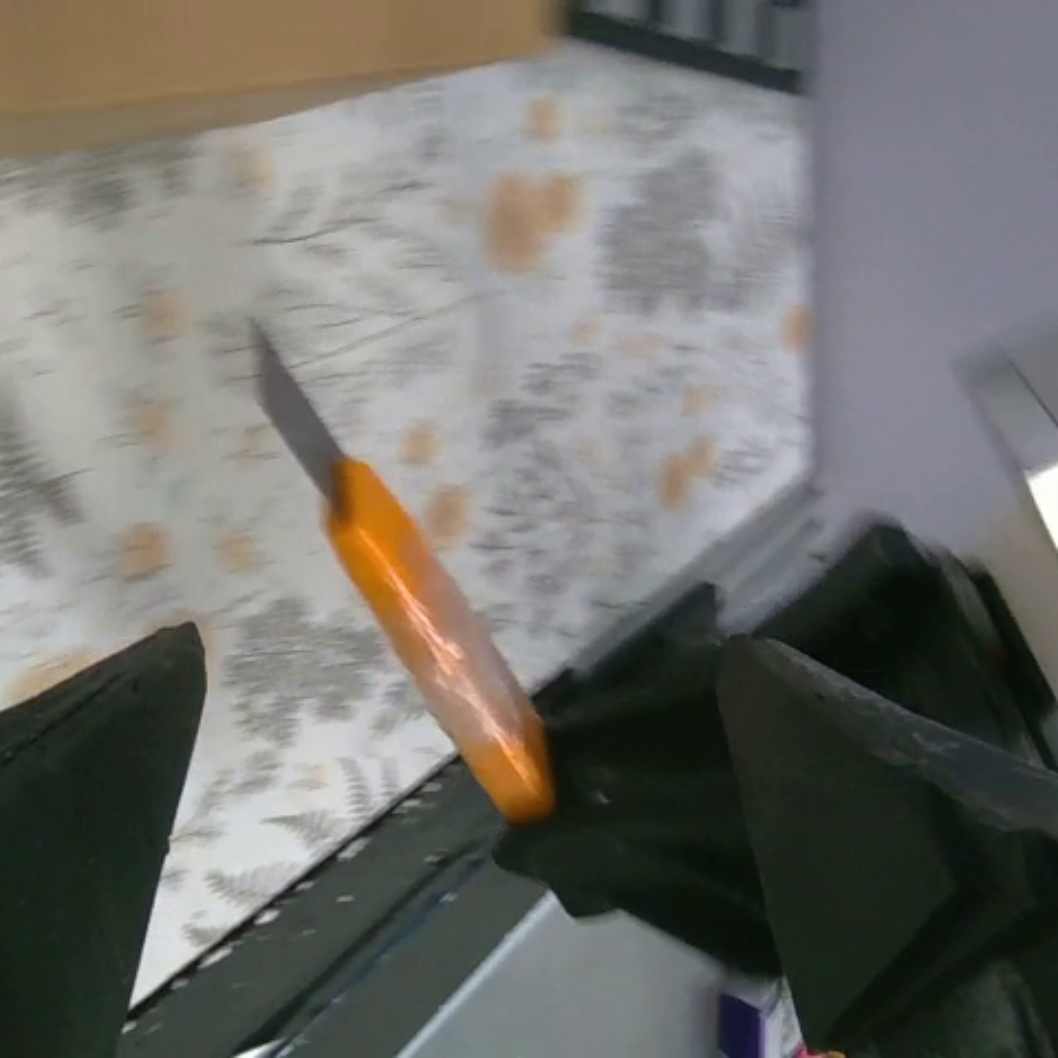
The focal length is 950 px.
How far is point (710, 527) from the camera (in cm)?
65.5
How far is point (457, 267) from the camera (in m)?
0.42
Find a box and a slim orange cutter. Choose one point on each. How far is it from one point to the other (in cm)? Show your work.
Box: at (56, 87), depth ≈ 15.4 cm
Slim orange cutter: at (477, 699), depth ≈ 22.0 cm
Offset in the image plane ≈ 13.1 cm
Depth offset = 22.0 − 15.4 = 6.6 cm
Total distance = √(offset in the image plane² + depth offset²) = √(13.1² + 6.6²) = 14.7 cm
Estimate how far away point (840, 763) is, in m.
0.11
